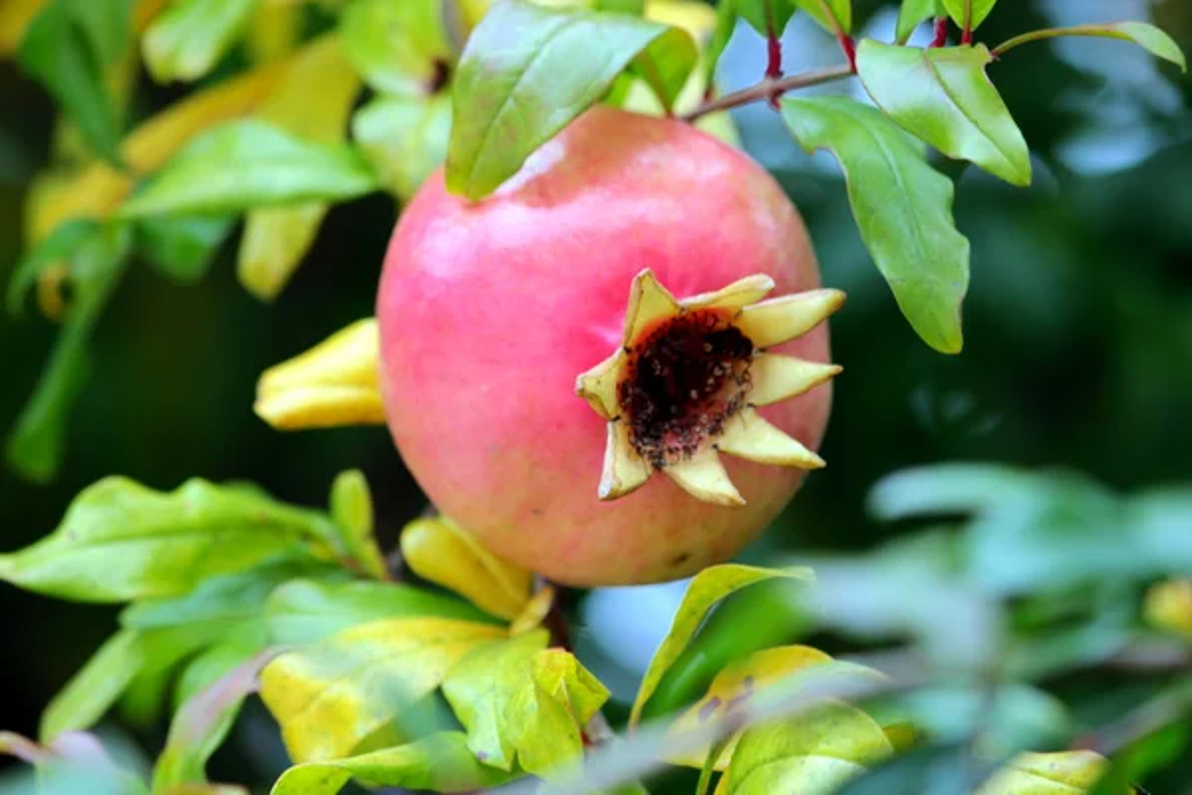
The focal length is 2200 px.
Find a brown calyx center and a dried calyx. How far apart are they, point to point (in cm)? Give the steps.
Brown calyx center: at (684, 384), depth ≈ 37.0 cm
Dried calyx: at (704, 384), depth ≈ 37.0 cm
Offset across the image ≈ 0.3 cm
Depth offset = 37.0 - 37.0 = 0.0 cm
Distance = √(offset across the image² + depth offset²) = √(0.3² + 0.0²) = 0.3 cm
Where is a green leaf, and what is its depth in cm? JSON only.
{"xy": [251, 173], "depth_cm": 44.8}
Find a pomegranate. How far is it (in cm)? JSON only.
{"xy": [608, 354], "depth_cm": 35.8}
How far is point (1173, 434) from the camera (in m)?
0.614
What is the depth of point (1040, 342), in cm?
62.1
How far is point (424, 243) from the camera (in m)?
0.376
